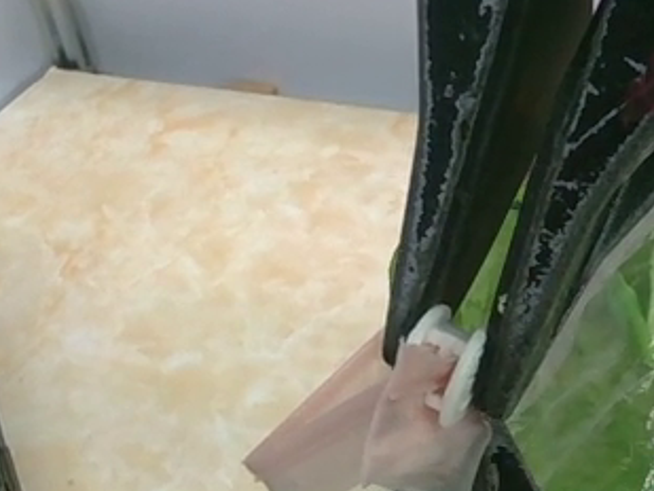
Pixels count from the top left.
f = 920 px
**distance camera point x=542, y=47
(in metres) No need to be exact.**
about 0.11 m

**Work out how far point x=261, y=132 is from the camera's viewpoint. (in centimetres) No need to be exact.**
about 75 cm

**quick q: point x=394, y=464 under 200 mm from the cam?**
yes

